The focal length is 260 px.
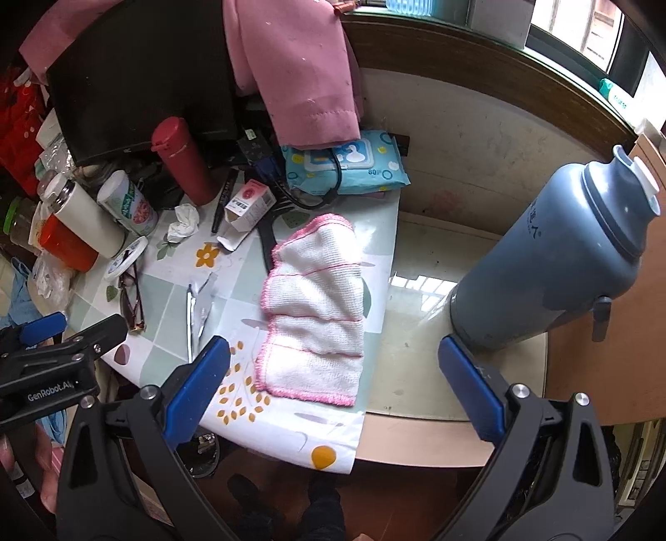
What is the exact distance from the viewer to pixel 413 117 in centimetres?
35.6

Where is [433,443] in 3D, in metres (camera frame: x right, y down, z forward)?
(0.169, 0.298, 0.338)

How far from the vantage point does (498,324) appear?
300 mm

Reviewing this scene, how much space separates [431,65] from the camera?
0.824 ft

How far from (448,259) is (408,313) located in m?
0.144

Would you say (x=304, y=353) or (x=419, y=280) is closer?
(x=304, y=353)

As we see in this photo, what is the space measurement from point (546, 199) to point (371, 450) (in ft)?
1.402

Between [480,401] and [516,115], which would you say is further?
[516,115]

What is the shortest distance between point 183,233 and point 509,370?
0.623m

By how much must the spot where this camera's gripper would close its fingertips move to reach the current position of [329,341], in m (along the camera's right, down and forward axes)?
(-0.006, 0.040, 0.128)

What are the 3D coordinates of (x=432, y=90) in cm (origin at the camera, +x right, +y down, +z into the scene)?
(14.9, -26.7, 29.9)

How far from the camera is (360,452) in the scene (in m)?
0.342

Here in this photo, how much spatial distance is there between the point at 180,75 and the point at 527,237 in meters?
0.483

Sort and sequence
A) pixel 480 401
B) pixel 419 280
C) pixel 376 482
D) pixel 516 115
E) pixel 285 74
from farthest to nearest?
pixel 376 482
pixel 419 280
pixel 516 115
pixel 285 74
pixel 480 401

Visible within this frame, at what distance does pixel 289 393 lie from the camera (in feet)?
0.843

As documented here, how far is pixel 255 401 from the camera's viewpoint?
0.256 meters

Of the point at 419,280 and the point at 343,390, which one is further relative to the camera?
the point at 419,280

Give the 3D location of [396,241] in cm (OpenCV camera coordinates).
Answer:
(12.4, -5.2, 49.7)

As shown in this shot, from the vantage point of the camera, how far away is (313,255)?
0.269m

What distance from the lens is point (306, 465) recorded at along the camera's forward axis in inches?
8.75

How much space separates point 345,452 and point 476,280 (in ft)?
0.981

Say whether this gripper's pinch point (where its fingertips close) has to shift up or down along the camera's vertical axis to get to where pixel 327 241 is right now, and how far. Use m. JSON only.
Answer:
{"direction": "up", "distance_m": 0.062}

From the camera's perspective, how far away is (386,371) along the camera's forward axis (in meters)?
0.400

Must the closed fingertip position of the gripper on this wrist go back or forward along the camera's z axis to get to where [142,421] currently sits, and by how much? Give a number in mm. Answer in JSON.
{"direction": "back", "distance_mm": 79}

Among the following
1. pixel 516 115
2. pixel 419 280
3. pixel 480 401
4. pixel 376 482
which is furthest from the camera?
pixel 376 482

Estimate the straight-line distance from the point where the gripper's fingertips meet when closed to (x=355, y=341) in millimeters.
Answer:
124

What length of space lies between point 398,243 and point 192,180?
390 mm
